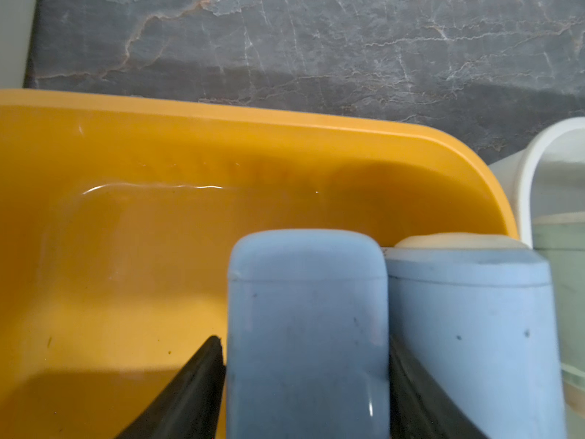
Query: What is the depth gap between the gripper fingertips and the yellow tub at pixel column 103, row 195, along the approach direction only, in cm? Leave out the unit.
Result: 7
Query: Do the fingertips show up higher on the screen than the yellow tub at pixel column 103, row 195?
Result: no
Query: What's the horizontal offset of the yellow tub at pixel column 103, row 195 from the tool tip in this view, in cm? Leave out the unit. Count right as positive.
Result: -11
